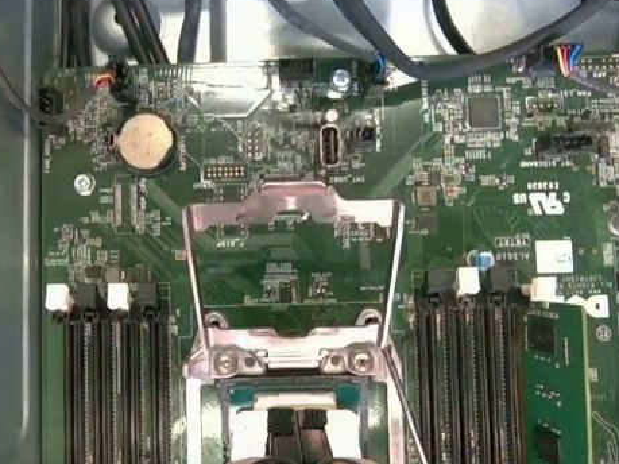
**Compare the depth of the green circuit board @ (511, 182) and the surface at (575, 405). Which is farther? Reply in plain English.**
That would be the green circuit board @ (511, 182).

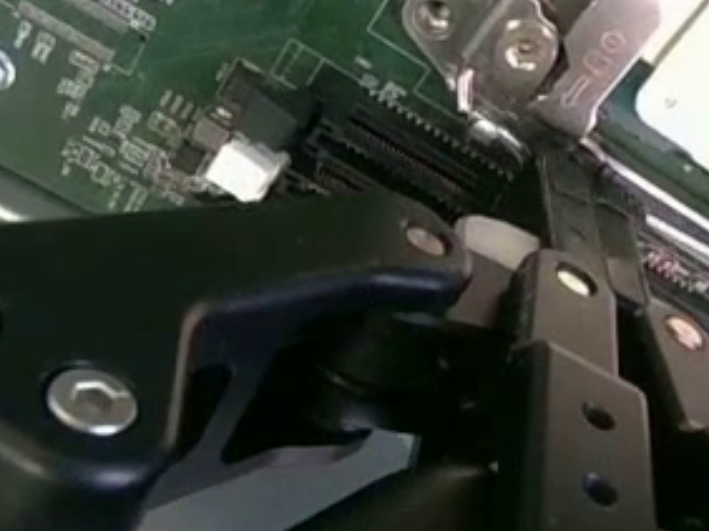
**Compare the depth of the surface at (375, 348) and the surface at (6, 335). Which is farther? Reply in plain English.**
That would be the surface at (375, 348).

